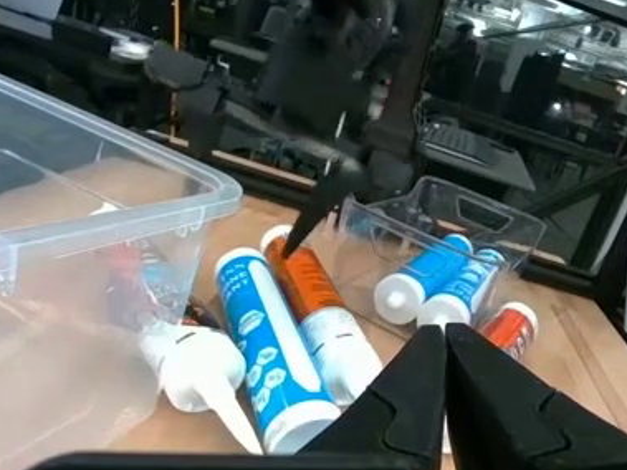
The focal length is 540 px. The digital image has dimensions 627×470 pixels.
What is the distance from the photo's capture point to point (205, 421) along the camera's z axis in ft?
1.16

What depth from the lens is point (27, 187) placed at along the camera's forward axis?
1.253 ft

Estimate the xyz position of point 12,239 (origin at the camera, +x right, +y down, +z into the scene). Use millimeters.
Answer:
(-107, 2, 210)

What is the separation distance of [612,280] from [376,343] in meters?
0.45

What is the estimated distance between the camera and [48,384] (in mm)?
268

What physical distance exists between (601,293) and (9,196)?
2.404 ft

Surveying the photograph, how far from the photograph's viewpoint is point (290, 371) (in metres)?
0.36

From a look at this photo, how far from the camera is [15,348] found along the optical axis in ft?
0.79

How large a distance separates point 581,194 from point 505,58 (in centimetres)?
233.0

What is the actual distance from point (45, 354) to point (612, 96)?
318.6cm

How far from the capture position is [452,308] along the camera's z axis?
1.598 feet

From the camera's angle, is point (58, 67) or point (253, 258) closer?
point (253, 258)

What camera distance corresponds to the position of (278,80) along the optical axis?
35.6 centimetres

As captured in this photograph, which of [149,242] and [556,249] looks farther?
[556,249]

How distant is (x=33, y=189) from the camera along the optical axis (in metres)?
0.38

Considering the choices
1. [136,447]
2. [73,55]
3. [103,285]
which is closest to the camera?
[103,285]

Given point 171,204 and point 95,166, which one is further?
point 95,166

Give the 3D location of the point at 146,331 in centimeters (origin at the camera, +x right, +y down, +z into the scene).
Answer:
(-9.0, 5.4, 31.1)

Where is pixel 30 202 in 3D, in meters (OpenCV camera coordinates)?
(-0.182, -0.020, 0.382)

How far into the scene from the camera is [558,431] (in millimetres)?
58

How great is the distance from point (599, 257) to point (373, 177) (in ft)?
1.80

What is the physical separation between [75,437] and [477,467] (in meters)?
0.28

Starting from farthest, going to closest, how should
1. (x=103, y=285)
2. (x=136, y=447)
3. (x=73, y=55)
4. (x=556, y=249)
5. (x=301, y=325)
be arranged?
1. (x=73, y=55)
2. (x=556, y=249)
3. (x=301, y=325)
4. (x=136, y=447)
5. (x=103, y=285)
